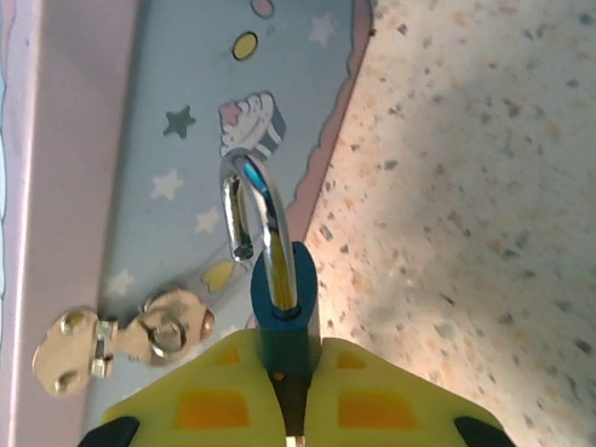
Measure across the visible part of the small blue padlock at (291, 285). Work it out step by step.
Real span ≈ 1.2 cm
Opposite edges: (251, 297), (316, 279)
Span in pixels = √((316 - 251)² + (297 - 279)²) = 67 px
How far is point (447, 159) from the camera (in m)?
0.102
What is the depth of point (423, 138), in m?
0.106
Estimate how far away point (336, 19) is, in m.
0.106
